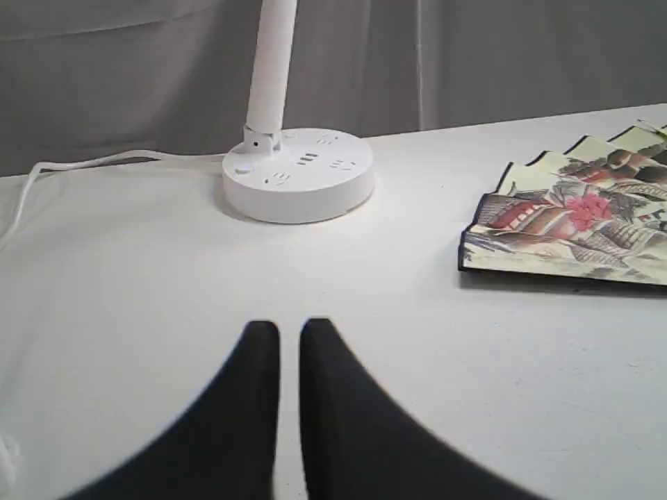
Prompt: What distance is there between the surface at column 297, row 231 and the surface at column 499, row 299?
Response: 17.5 cm

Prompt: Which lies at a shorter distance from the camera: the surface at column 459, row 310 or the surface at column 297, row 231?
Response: The surface at column 459, row 310

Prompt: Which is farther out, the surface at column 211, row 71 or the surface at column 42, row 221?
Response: The surface at column 211, row 71

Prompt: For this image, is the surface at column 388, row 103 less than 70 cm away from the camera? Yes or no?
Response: No

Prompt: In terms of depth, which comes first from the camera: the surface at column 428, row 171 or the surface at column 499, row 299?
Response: The surface at column 499, row 299

